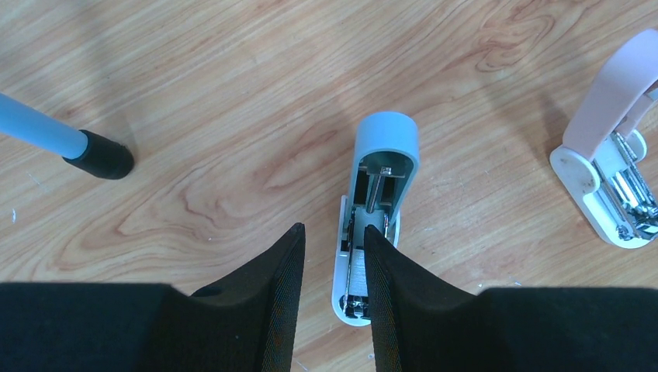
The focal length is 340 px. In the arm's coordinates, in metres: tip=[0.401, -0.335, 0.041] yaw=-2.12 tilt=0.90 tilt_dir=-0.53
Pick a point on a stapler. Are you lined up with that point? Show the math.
Stapler: at (375, 201)
Spot straight below the gripper: (335, 226)
Offset right in the picture ≈ 0.018 m
Offset up in the picture ≈ 0.015 m
Picture right, in the arm's axes = (cos(yaw), sin(yaw)) = (cos(-2.12), sin(-2.12)) = (-0.522, -0.853)
Picture up, in the arm's axes = (-sin(yaw), cos(yaw)) = (0.853, -0.522)
Move = offset right × picture right + offset up × picture up = 0.018 × (-0.522, -0.853) + 0.015 × (0.853, -0.522) = (0.003, -0.023) m
New position = tip + move = (0.401, -0.335) + (0.003, -0.023) = (0.404, -0.358) m
Length of the move = √(0.003² + (-0.023)²) = 0.023 m
Lined up (within 0.02 m)? 0.023 ≥ 0.02, so no
